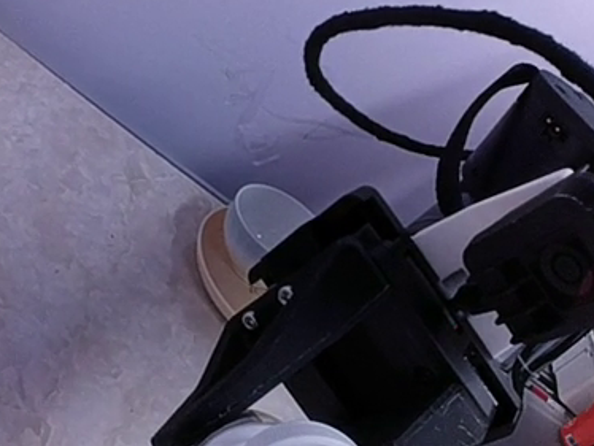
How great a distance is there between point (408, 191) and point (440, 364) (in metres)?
0.546

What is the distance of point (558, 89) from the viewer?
208mm

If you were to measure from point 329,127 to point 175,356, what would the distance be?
353 mm

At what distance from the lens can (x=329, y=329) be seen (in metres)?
0.154

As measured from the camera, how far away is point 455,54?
606 millimetres

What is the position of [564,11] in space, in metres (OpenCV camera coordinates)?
(0.308, -0.239, 0.562)

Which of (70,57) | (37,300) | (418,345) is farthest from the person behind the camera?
(70,57)

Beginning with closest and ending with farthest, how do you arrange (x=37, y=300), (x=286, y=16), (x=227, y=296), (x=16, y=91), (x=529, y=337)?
(x=529, y=337) < (x=37, y=300) < (x=227, y=296) < (x=16, y=91) < (x=286, y=16)

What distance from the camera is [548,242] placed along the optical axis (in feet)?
0.407

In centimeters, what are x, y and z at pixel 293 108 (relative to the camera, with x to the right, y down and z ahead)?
(-0.5, -13.9, 67.3)

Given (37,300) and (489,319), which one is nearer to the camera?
(489,319)

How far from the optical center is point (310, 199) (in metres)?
0.725

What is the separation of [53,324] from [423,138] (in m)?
0.465

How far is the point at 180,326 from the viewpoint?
0.470 metres

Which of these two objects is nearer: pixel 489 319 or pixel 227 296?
pixel 489 319

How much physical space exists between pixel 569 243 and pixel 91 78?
695mm

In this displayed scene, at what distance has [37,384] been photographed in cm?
34.3

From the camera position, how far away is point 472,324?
0.184 m

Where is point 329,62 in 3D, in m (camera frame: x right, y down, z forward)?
(0.038, -0.187, 0.637)

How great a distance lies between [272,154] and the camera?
0.705 meters

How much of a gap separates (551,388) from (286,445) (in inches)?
35.51

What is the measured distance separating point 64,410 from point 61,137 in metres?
0.306

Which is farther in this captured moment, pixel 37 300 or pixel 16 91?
pixel 16 91
